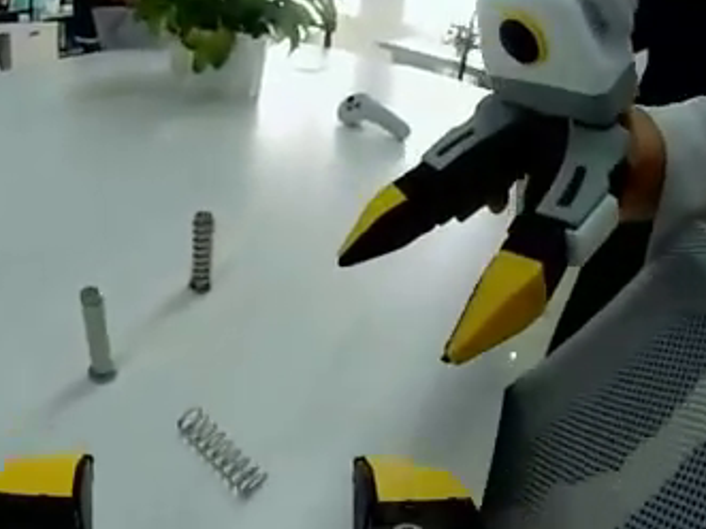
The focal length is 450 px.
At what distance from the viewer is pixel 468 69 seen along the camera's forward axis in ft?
9.102

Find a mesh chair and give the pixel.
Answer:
(670, 427)

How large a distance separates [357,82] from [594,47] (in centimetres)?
109.9

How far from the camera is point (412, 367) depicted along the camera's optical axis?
28.8cm

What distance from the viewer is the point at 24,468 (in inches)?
2.88

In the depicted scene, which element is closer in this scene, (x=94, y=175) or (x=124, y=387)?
(x=124, y=387)

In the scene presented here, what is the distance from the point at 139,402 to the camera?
0.689ft

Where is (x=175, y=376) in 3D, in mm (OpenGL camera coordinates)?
(-96, -64, -233)

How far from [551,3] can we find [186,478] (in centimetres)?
26.9

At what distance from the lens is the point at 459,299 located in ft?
1.209

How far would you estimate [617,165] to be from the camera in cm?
17.5

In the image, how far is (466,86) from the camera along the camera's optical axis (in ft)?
5.406

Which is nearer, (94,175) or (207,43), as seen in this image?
(94,175)

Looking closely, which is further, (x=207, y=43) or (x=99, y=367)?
(x=207, y=43)

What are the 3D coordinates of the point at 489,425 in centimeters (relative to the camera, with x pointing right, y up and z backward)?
(8.8, -9.7, -25.9)

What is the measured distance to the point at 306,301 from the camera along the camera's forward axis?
320 millimetres

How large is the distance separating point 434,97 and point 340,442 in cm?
120.3

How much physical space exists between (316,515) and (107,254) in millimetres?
246
